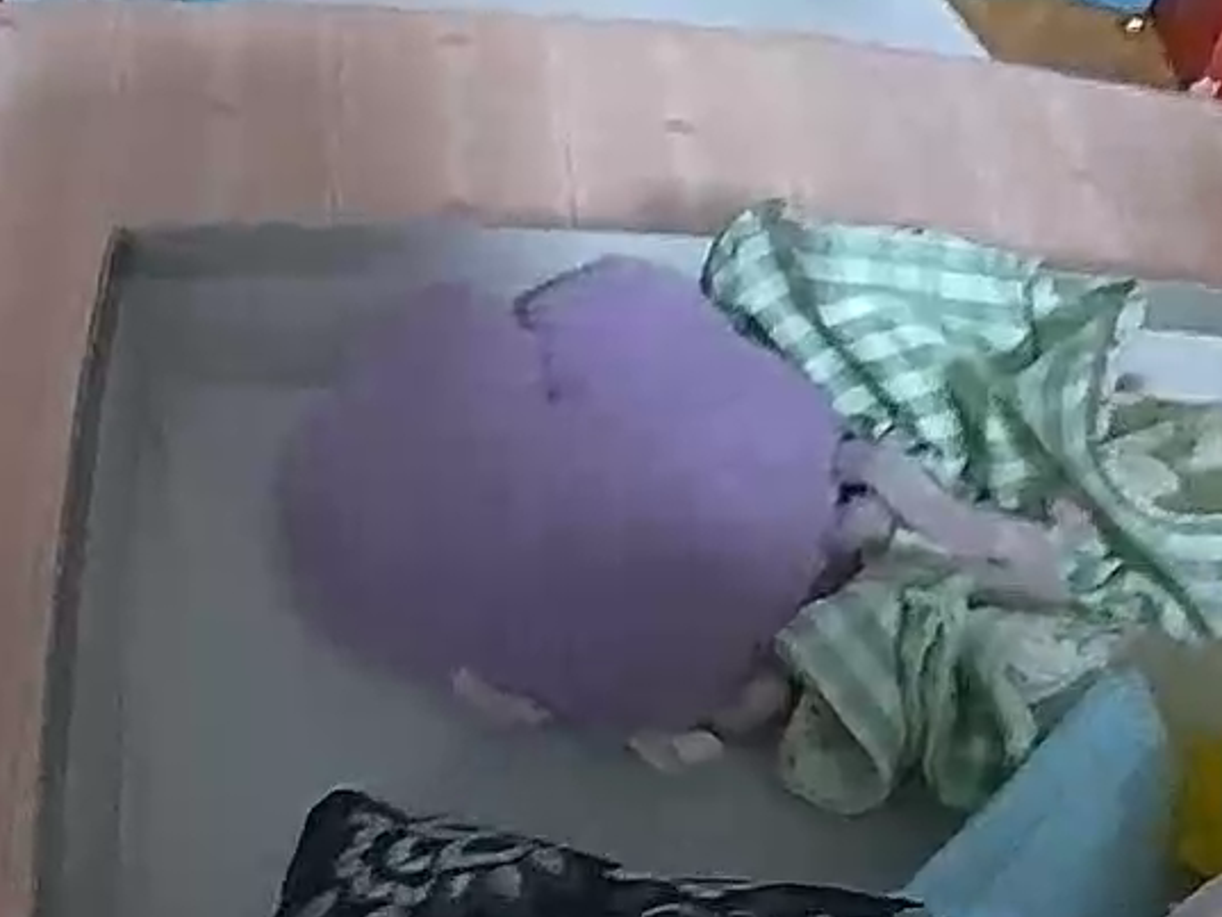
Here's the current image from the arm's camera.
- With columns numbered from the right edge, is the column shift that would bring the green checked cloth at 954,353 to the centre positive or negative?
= positive
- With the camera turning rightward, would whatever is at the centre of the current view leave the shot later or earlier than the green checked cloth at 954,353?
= earlier
